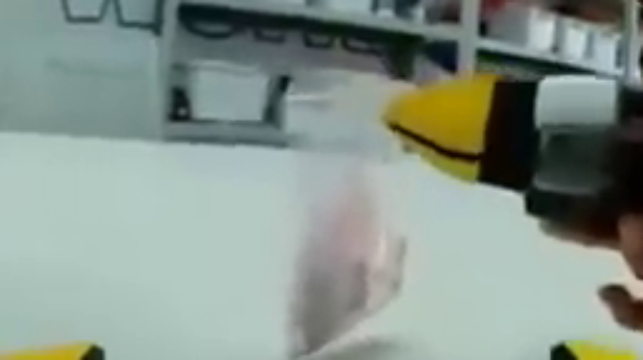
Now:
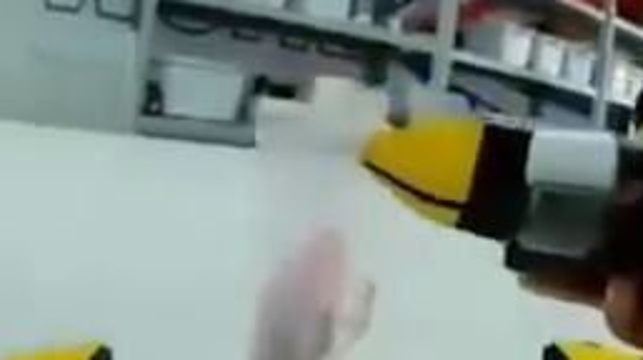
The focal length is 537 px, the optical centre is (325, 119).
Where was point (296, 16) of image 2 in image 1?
[318, 11]
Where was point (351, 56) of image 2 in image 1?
[375, 50]
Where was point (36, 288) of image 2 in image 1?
[70, 302]
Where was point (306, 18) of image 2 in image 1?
[328, 13]
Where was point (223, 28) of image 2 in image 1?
[246, 30]
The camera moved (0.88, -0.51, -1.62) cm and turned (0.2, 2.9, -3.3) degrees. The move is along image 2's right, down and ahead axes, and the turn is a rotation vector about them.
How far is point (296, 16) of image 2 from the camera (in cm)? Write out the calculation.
Match in image 1: (318, 11)
Lens distortion: small
Without the rotation = (318, 11) rotated by (-0.2, -2.9, 3.3) degrees = (297, 12)
Shift in y = 12 − 16 = -4 px, too small to triangulate
Estimated depth ≈ 243.1 cm
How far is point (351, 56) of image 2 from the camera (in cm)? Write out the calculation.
Match in image 1: (375, 50)
Lens distortion: small
Without the rotation = (375, 50) rotated by (-0.2, -2.9, 3.3) degrees = (352, 54)
Shift in y = 54 − 56 = -2 px, too small to triangulate
Estimated depth ≈ 322.5 cm
